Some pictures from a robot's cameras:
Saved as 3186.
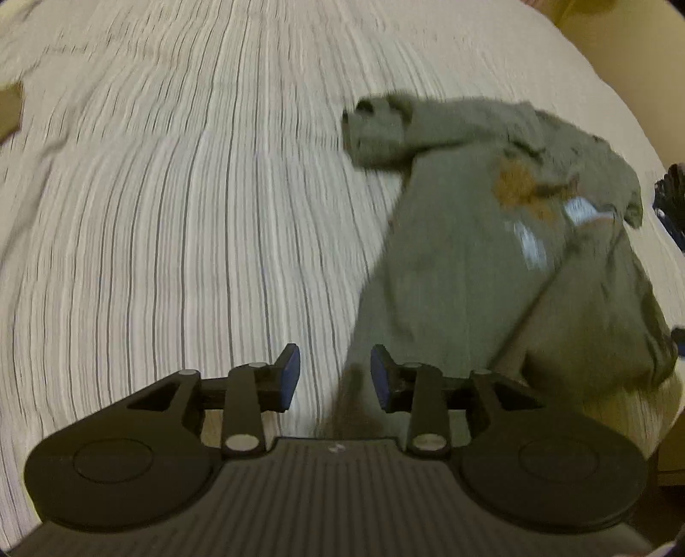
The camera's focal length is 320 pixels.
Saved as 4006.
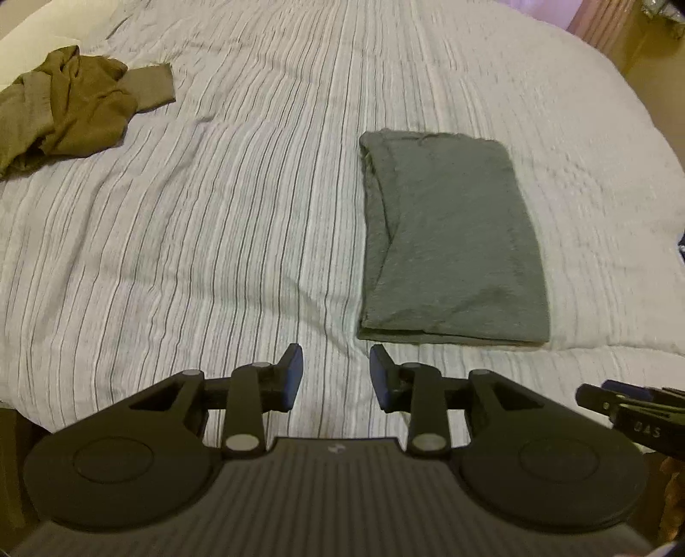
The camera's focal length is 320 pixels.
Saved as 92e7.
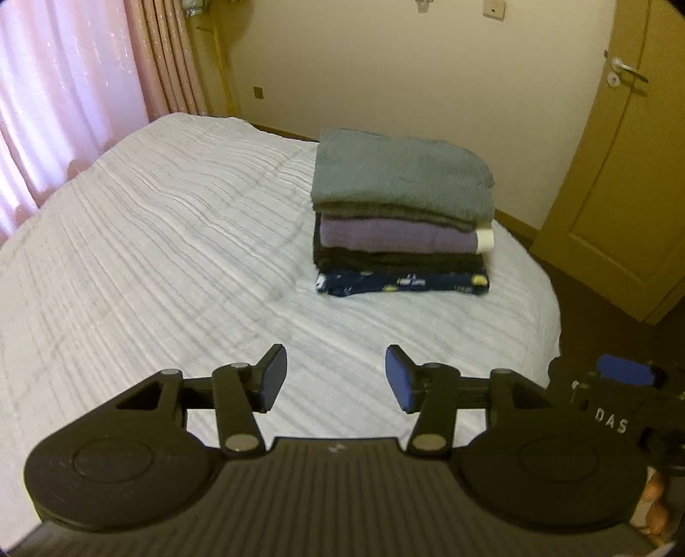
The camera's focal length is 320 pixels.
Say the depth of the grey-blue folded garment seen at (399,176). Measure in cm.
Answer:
44.5 cm.
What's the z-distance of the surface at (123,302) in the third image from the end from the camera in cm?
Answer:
17.3 cm.
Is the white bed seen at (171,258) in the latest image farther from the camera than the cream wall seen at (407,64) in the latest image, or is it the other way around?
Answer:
The cream wall.
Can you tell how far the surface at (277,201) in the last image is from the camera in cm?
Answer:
69.7 cm.
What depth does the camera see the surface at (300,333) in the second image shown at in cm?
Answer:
28.0 cm.
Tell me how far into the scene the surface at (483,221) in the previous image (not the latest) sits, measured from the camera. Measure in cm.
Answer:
34.1 cm.
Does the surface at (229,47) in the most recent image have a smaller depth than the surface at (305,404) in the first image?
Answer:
No.
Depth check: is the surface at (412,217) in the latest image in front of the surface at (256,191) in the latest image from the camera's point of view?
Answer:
Yes.
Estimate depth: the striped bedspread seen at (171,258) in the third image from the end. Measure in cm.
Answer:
19.2 cm.
